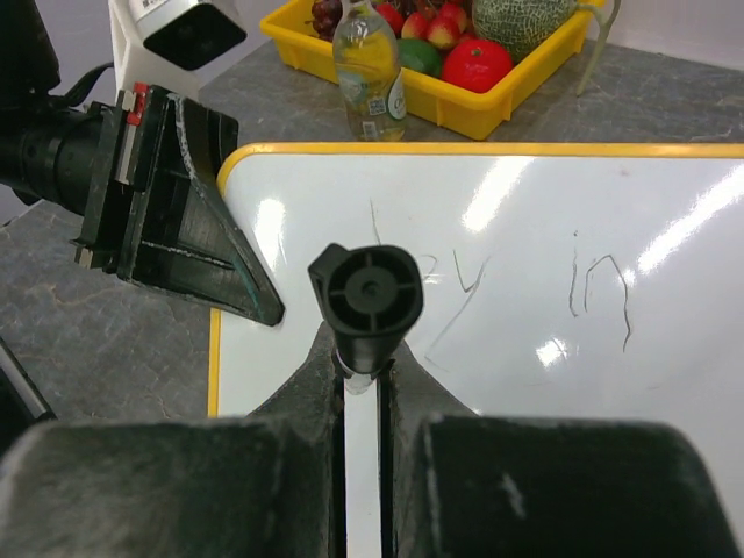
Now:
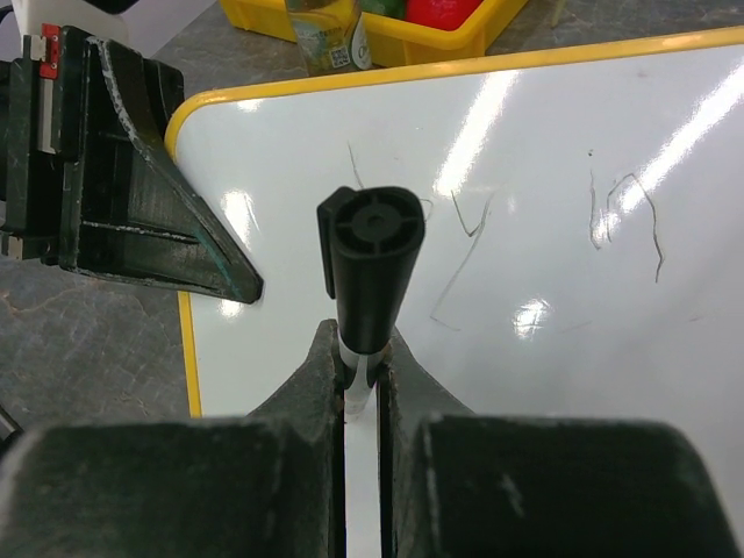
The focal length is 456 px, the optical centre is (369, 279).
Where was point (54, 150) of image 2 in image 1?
[128, 181]
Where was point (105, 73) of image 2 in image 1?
[177, 124]
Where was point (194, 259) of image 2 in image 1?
[229, 283]
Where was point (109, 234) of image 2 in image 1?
[161, 253]
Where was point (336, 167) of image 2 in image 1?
[358, 219]
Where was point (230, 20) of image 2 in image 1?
[282, 58]
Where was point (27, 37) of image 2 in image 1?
[121, 92]
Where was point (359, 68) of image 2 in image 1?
[394, 117]
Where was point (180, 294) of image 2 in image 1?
[213, 311]
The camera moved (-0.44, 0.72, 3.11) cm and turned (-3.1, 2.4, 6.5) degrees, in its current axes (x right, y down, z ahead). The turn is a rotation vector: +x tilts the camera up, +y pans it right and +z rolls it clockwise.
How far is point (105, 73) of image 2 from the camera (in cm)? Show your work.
Match in image 1: (177, 124)
Lens distortion: small
With the camera's turn undone = (177, 124) rotated by (3.1, -2.4, -6.5) degrees = (132, 118)
Parallax in y = 118 − 73 = 45 px
Pixels from centre = 118 − 279 = -161 px
Depth = (focal length × move down − pixels from centre × move ahead) / parallax = (456 × 0.72 − (-161) × 3.11) / 45 = (328.32 − (-500.71)) / 45 = 829.03 / 45 = 18.4 cm
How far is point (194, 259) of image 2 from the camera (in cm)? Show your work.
Match in image 1: (229, 283)
Lens distortion: small
With the camera's turn undone = (229, 283) rotated by (3.1, -2.4, -6.5) degrees = (208, 275)
Parallax in y = 275 − 259 = 16 px
Pixels from centre = 275 − 279 = -4 px
Depth = (focal length × move down − pixels from centre × move ahead) / parallax = (456 × 0.72 − (-4) × 3.11) / 16 = (328.32 − (-12.44)) / 16 = 340.76 / 16 = 21.3 cm
